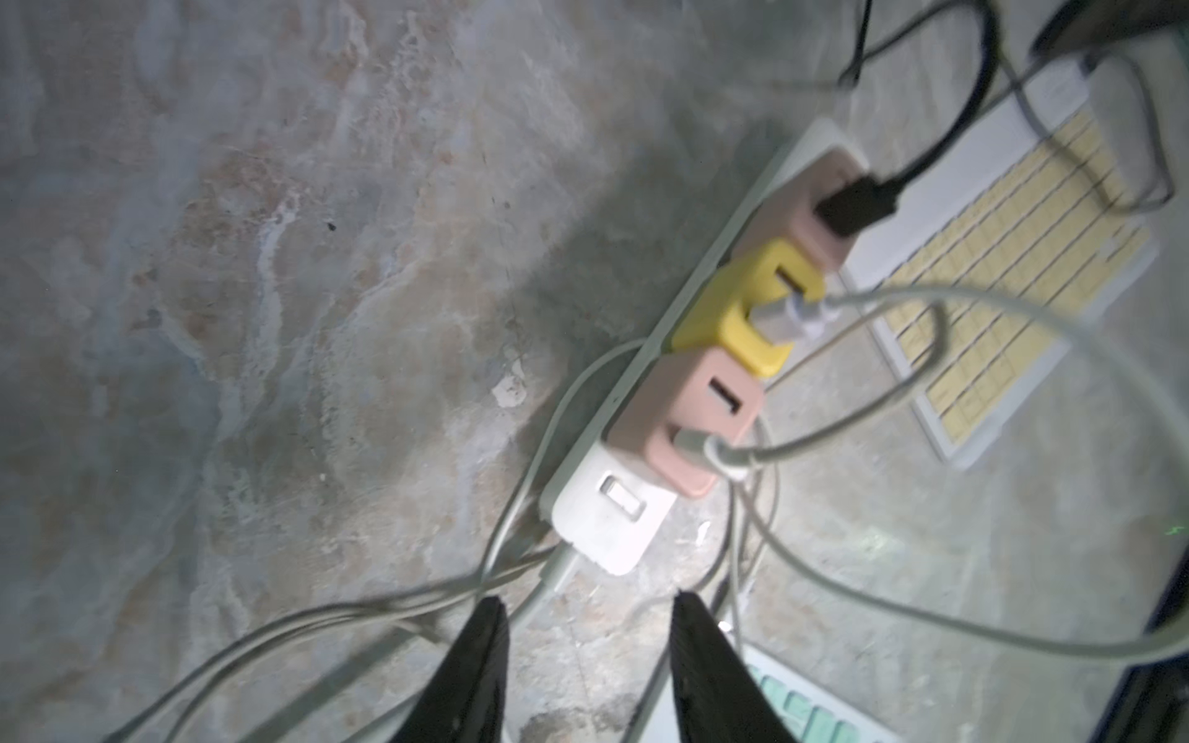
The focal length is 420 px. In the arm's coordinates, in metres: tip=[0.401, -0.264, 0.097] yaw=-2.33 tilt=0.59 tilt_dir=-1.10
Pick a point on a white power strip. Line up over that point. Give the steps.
White power strip: at (605, 514)
Going straight down, the gripper lands at: (541, 520)
Gap right in the picture ≈ 0.020 m
Gap up in the picture ≈ 0.008 m
Picture right, in the arm's axes = (cos(yaw), sin(yaw)) = (cos(-2.33), sin(-2.33)) = (-0.688, -0.725)
Picture up, in the arm's axes = (-sin(yaw), cos(yaw)) = (0.725, -0.688)
Move = gap right · picture right + gap up · picture up = 0.020 · (-0.688, -0.725) + 0.008 · (0.725, -0.688) = (-0.008, -0.020) m
Goal = tip + move = (0.401, -0.264) + (-0.008, -0.020) = (0.393, -0.284) m
Distance to move = √((-0.008)² + (-0.020)²) = 0.022 m
Lined up already (within 0.02 m)? 0.022 ≥ 0.02, so no
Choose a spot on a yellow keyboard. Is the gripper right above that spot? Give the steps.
Yellow keyboard: at (1004, 269)
Going straight down, the gripper lands at: (541, 520)
Gap right in the picture ≈ 0.286 m
Gap up in the picture ≈ 0.127 m
Picture right, in the arm's axes = (cos(yaw), sin(yaw)) = (cos(-2.33), sin(-2.33)) = (-0.688, -0.725)
Picture up, in the arm's axes = (-sin(yaw), cos(yaw)) = (0.725, -0.688)
Move = gap right · picture right + gap up · picture up = 0.286 · (-0.688, -0.725) + 0.127 · (0.725, -0.688) = (-0.105, -0.295) m
Goal = tip + move = (0.401, -0.264) + (-0.105, -0.295) = (0.296, -0.559) m
Distance to move = √((-0.105)² + (-0.295)²) = 0.313 m
Lined up (within 0.02 m)? 0.313 ≥ 0.02, so no
